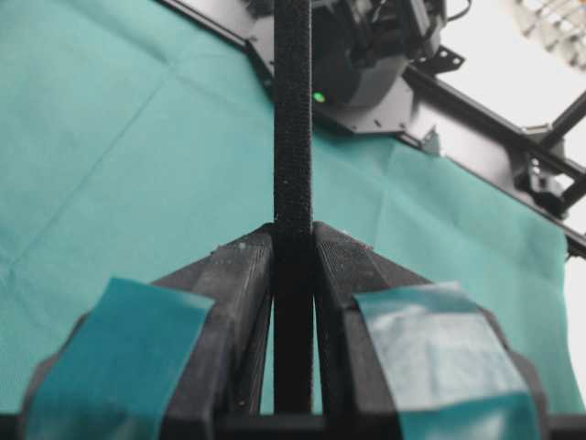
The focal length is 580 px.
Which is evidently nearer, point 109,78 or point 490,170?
point 109,78

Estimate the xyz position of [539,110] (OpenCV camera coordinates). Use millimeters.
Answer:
(455, -186, 1033)

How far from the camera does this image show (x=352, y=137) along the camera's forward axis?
62.5 cm

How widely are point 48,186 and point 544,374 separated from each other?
453 millimetres

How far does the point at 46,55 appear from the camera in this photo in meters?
0.495

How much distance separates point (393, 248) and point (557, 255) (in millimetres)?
232

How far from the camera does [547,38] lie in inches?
120.99

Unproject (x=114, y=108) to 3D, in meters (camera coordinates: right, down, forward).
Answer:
(-0.142, -0.090, 0.492)

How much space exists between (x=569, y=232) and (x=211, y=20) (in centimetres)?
48.5

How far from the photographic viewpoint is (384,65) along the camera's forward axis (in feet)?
1.947

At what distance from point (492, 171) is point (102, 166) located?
18.83 inches

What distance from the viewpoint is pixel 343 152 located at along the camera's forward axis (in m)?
0.603

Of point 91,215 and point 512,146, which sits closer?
point 91,215

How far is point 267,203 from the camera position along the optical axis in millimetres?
507

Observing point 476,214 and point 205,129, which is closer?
point 205,129

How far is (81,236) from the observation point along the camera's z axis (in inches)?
15.78

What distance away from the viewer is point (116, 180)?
1.462 feet

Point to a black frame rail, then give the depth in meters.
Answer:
(495,123), 0.772 meters
